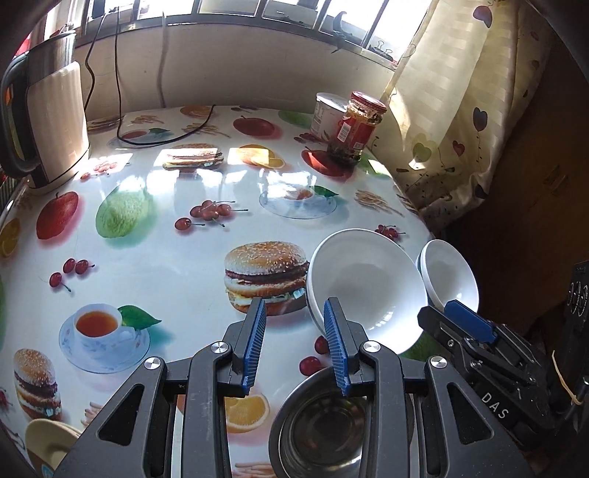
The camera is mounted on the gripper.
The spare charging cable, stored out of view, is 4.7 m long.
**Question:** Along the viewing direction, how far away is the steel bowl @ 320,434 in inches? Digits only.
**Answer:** 5.8

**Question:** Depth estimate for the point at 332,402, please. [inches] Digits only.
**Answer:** 6.4

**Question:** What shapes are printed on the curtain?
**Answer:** Hearts

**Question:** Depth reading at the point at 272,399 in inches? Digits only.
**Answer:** 6.3

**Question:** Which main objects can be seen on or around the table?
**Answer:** A kettle, a jar with a red lid, a white tub, white bowls, a dark metallic bowl and a robot gripper are in view.

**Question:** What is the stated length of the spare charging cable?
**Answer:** 4.7 m

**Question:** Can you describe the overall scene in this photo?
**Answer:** A table with a brightly printed cover stands by a sunny window with a curtain on the right. Bowls, a kettle, a jar and a tub are on it. Black gripper fingers with blue tips reach in from the bottom of the view.

